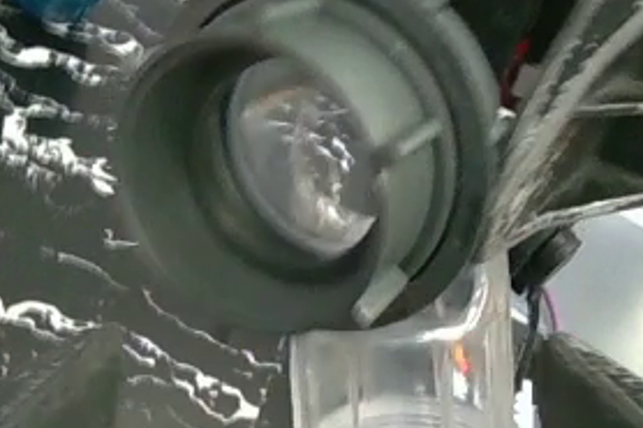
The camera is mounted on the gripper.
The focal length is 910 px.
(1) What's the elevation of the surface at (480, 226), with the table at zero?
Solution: It's 30.6 centimetres up.
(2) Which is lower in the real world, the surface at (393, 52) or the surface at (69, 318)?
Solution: The surface at (69, 318) is lower.
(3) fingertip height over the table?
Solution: The tips are 28.2 centimetres up.
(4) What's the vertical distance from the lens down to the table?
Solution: It's 38.8 centimetres up.
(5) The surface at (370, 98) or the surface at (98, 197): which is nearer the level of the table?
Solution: The surface at (98, 197) is lower.
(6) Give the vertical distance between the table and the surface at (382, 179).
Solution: Its height is 31.4 centimetres.
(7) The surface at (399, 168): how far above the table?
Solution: It's 31.5 centimetres up.
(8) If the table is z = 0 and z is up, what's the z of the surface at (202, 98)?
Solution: Its height is 29.7 centimetres.
